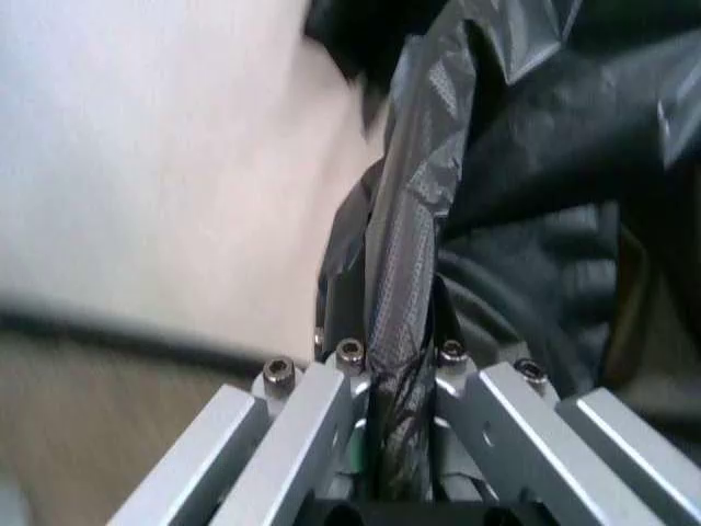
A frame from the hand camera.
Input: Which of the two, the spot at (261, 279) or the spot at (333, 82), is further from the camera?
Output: The spot at (261, 279)
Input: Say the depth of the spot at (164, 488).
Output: About 60 millimeters
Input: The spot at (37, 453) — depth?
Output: About 374 millimeters
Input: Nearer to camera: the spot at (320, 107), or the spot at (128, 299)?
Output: The spot at (320, 107)
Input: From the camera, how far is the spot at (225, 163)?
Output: About 427 millimeters
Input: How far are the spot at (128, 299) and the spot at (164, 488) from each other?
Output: About 520 millimeters
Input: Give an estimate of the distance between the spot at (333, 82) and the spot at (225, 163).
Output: About 150 millimeters
